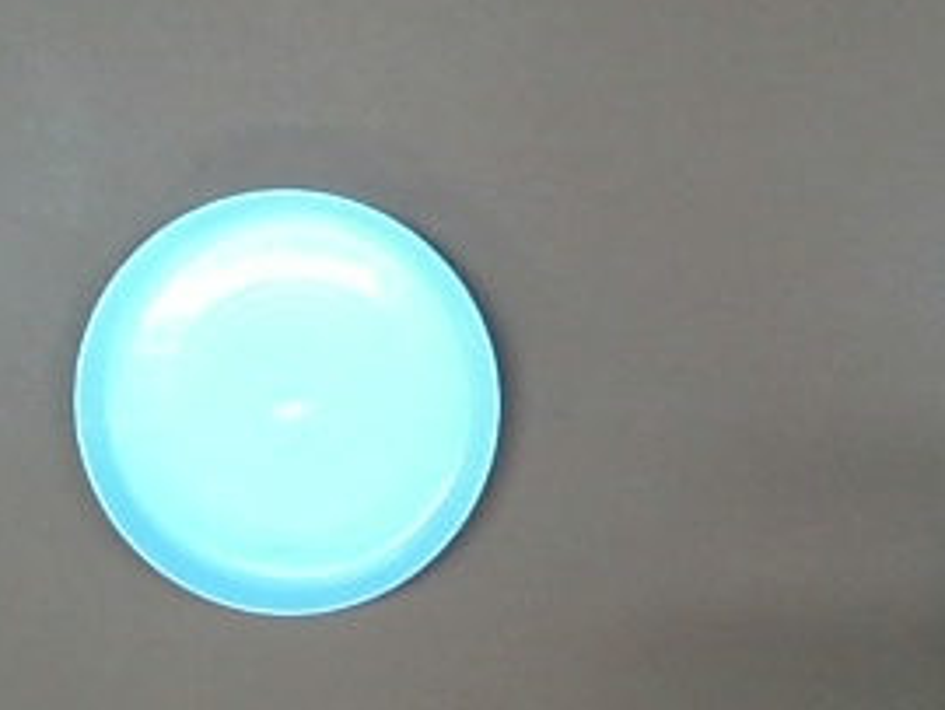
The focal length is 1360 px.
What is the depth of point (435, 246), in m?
0.605
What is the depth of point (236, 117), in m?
0.601
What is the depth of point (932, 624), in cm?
61.5
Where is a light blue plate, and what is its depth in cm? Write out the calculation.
Position in the image: (288, 389)
Endpoints: (75, 402), (498, 402)
Apparent size = 498 - 75 = 423 px
True size ≈ 18.6 cm
Distance = focal length · true size / apparent size = 1360 · 18.6 / 423 = 59.8 cm
